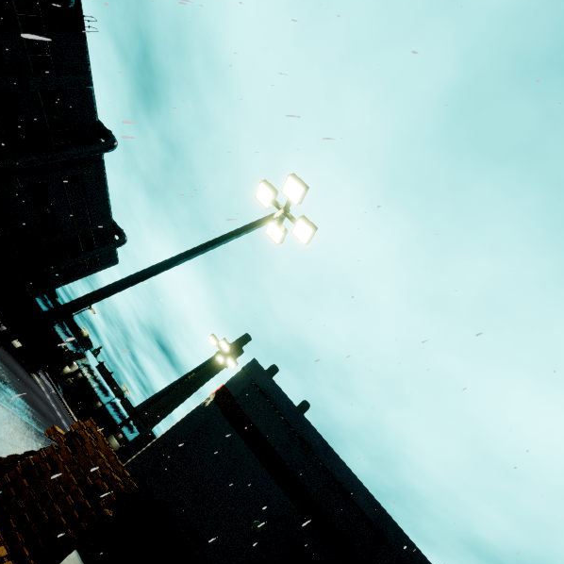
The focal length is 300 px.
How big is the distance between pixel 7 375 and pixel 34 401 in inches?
239

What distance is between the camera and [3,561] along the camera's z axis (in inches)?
207

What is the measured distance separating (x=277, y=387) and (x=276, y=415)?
60.6 inches

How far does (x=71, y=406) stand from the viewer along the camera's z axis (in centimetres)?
6199

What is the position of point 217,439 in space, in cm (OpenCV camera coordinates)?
(-339, 810, 1522)

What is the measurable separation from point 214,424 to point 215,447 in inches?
42.0

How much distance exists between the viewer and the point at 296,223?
31.1 feet

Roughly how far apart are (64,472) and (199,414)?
943cm

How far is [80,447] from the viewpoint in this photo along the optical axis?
6772mm

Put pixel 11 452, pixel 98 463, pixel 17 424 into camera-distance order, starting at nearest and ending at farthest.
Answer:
pixel 98 463 < pixel 11 452 < pixel 17 424

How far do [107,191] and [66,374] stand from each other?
6209cm

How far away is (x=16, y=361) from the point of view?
30485mm

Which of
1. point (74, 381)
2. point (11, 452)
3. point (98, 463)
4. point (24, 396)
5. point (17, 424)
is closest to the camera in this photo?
point (98, 463)

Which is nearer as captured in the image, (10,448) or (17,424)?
(10,448)

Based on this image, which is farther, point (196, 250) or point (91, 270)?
point (91, 270)

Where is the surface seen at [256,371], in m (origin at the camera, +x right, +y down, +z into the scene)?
(-1.63, 5.29, 17.77)

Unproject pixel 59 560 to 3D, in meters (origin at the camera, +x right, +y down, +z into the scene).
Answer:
(-5.21, 6.50, 6.75)

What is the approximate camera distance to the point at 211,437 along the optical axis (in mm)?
15204

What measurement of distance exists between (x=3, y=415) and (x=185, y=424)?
7.96 m

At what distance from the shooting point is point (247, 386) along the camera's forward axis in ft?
56.3

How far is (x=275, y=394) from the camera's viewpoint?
1736cm

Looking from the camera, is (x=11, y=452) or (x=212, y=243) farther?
(x=11, y=452)

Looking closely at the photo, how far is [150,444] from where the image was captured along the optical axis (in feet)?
45.8
